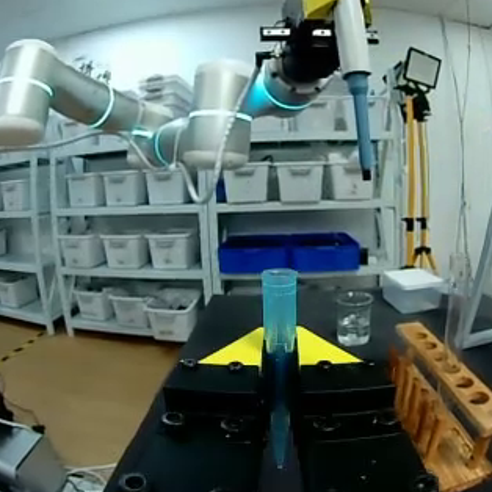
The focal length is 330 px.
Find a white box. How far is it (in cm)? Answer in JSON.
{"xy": [301, 177], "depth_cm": 189.3}
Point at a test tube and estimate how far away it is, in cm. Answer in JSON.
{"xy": [273, 362], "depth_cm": 10.5}
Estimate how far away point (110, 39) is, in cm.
242.5
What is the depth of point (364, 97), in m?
0.250
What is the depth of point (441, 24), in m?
2.459
